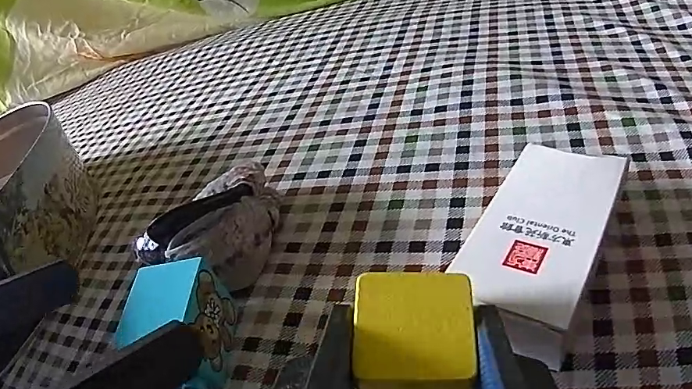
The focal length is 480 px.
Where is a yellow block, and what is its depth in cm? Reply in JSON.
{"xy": [412, 335], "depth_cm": 10.6}
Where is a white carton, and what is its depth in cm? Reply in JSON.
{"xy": [541, 244], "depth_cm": 13.9}
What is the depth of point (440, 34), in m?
0.335
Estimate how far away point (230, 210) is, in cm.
17.9
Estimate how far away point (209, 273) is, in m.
0.162
